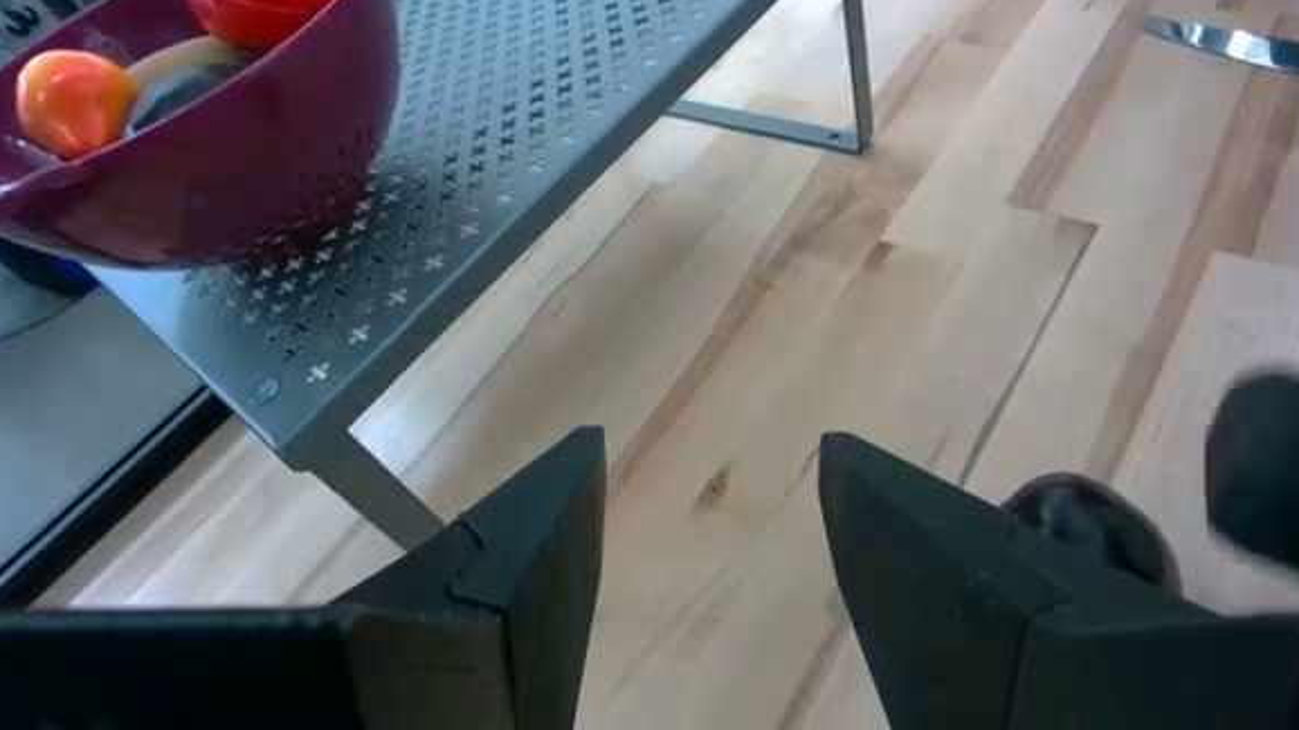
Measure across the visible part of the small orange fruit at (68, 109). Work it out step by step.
True size: about 3.2 cm
Endpoints: (52, 151), (90, 54)
Size in pixels = sqrt((90 - 52)^2 + (151 - 54)^2) = 104 px
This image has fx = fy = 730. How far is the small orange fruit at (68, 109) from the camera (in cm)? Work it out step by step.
Depth = focal length * true size / size in pixels = 730 * 3.2 / 104 = 22.5 cm
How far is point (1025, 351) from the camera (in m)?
0.30
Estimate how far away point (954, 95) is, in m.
0.42
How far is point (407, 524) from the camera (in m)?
0.24
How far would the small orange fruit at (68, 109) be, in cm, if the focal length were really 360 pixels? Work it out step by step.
Depth = focal length * true size / size in pixels = 360 * 3.2 / 104 = 11.1 cm
